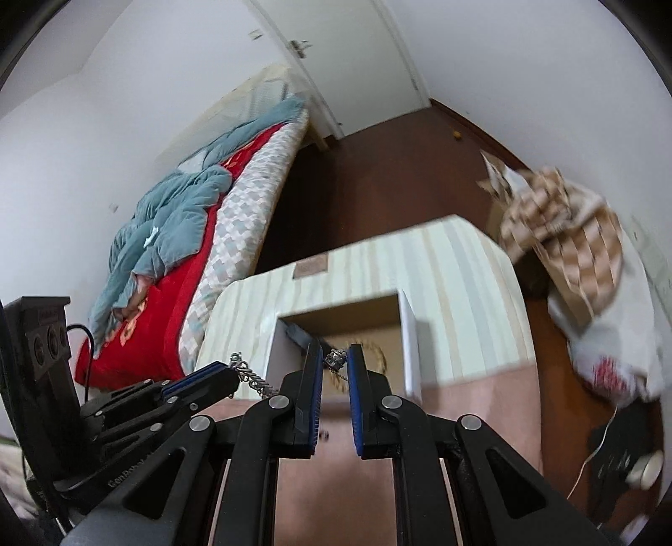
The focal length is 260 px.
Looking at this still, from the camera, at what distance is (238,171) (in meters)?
1.094

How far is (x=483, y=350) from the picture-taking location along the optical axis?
0.872 ft

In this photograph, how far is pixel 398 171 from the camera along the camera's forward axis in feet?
4.543

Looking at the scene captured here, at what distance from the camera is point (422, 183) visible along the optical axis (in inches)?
48.05

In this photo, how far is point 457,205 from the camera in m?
1.036

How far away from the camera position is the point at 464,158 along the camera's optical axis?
118.9 cm

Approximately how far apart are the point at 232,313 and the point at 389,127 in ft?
6.618

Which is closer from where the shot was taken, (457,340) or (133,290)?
(457,340)

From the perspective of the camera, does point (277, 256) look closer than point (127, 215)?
Yes

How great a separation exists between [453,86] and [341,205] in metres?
1.130

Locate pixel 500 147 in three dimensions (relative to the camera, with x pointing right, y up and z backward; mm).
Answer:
(876, 730, -1016)

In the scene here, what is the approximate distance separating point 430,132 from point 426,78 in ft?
2.054

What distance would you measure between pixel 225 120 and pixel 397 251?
2.210 m

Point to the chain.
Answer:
(256, 380)

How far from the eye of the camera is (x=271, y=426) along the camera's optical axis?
6.5cm

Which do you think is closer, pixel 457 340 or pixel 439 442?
pixel 439 442

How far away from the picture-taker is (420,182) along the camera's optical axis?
4.058 ft

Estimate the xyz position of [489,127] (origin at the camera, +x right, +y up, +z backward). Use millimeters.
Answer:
(854, 870, -1040)
